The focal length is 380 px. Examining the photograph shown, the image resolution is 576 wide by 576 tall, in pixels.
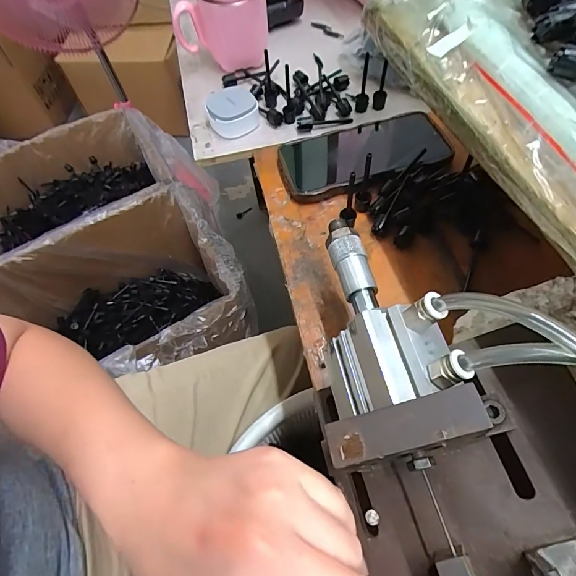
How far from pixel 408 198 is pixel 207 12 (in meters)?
0.303

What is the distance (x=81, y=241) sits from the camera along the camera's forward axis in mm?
747

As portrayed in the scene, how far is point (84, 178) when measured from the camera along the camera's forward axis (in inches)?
38.01

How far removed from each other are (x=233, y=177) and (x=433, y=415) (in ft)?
4.411

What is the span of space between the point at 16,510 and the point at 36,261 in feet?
1.818

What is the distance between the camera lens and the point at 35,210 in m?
0.937

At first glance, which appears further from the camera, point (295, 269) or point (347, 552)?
point (295, 269)

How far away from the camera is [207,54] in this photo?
469 millimetres

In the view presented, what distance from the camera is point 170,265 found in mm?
893

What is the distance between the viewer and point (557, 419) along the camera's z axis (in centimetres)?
20.9

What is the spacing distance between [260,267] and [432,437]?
114.2 centimetres

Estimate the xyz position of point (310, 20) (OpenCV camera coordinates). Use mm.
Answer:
(32, -380, 535)

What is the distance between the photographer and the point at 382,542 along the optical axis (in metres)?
0.210

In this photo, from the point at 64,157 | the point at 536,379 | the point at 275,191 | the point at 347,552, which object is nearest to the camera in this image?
the point at 347,552

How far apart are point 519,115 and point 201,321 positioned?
19.59 inches

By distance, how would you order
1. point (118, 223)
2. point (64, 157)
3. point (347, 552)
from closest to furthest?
1. point (347, 552)
2. point (118, 223)
3. point (64, 157)

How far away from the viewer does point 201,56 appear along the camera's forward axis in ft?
1.556

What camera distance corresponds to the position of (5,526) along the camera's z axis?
10.36 inches

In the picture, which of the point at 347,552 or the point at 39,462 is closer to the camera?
the point at 347,552

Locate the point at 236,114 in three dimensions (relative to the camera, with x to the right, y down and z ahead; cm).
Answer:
(-5.7, -19.1, 41.4)

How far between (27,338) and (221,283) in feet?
1.343

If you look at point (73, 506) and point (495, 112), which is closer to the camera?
point (495, 112)

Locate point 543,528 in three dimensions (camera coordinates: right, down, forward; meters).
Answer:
(0.128, 0.120, 0.188)
